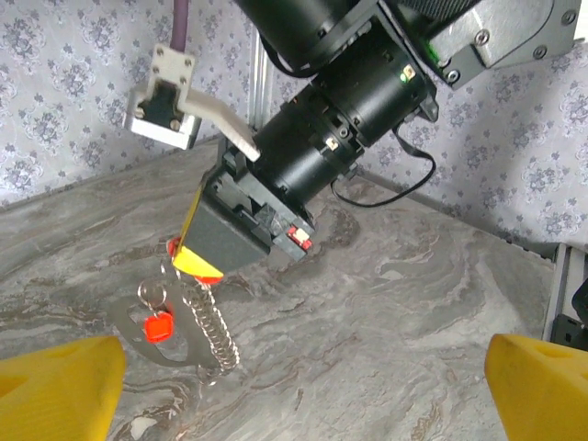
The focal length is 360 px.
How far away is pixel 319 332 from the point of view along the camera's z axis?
16.99 inches

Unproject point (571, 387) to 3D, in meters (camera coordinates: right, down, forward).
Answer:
(0.050, 0.030, 0.065)

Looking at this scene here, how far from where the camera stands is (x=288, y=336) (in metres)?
0.422

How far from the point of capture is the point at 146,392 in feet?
1.147

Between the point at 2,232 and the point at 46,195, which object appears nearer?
the point at 2,232

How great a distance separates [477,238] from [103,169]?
0.696 meters

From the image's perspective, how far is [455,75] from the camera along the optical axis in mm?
187

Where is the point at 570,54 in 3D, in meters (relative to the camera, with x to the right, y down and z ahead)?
(0.415, -0.254, 0.544)

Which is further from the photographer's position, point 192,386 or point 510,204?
point 510,204

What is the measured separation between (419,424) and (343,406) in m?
0.077

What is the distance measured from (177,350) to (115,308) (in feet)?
0.322

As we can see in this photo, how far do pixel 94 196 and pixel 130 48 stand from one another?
10.44 inches

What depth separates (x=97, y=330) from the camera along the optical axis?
0.398 meters

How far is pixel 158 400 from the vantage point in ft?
1.132

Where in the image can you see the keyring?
(158, 327)

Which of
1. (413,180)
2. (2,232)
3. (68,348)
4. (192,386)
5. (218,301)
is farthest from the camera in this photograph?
(413,180)

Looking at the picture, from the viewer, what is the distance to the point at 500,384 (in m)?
0.088

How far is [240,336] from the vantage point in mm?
414
